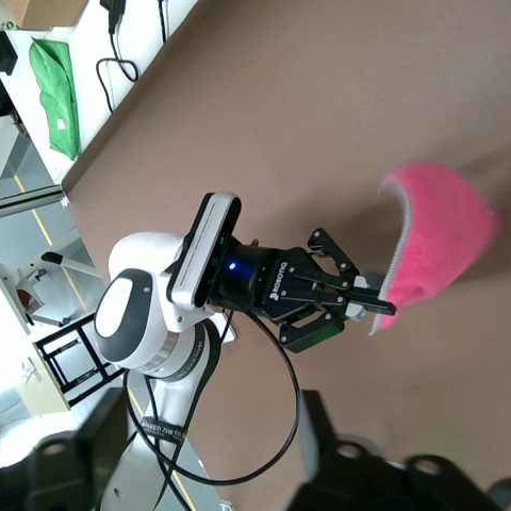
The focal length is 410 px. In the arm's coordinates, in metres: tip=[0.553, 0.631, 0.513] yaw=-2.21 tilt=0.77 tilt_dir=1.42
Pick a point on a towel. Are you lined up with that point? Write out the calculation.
Towel: pixel (439, 238)
Spot straight below the gripper: (465, 193)
Gap right in the image ≈ -0.001 m
Gap up in the image ≈ -0.028 m
Image right, in the arm's axes = (cos(yaw), sin(yaw)) = (cos(-2.21), sin(-2.21)) = (-0.597, -0.803)
Image up, in the arm's axes = (-sin(yaw), cos(yaw)) = (0.803, -0.597)
Move = gap right × image right + gap up × image up = -0.001 × (-0.597, -0.803) + (-0.028) × (0.803, -0.597) = (-0.022, 0.018) m
Target = tip + move = (0.553, 0.631) + (-0.022, 0.018) = (0.531, 0.649) m
Distance to move = √((-0.022)² + 0.018²) = 0.028 m
Lined up (within 0.02 m)? 0.028 ≥ 0.02, so no
